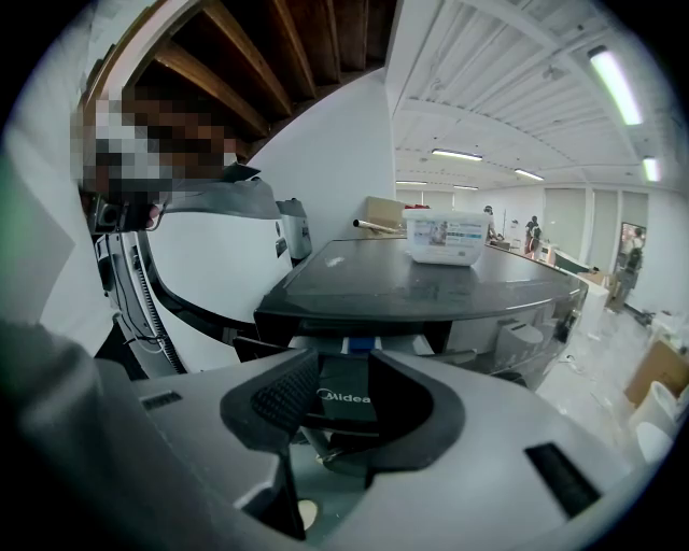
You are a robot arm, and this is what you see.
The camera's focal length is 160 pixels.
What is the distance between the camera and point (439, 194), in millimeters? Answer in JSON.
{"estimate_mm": 4282}
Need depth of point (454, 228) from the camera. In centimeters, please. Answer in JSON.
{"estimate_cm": 24.7}
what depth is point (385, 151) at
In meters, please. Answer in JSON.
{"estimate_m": 1.278}
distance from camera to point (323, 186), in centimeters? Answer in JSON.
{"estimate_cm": 137.1}
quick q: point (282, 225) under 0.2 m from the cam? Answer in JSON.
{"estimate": false}
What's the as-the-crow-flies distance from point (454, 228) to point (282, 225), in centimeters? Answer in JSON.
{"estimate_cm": 57.9}
